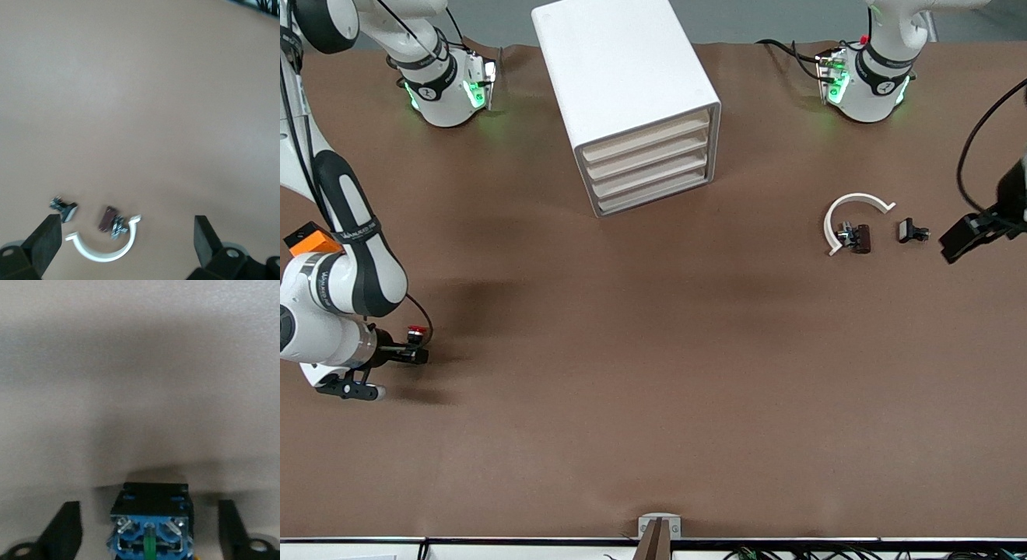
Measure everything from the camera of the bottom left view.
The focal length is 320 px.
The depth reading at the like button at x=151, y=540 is 127 millimeters.
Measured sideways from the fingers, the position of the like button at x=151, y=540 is 3 millimeters right.
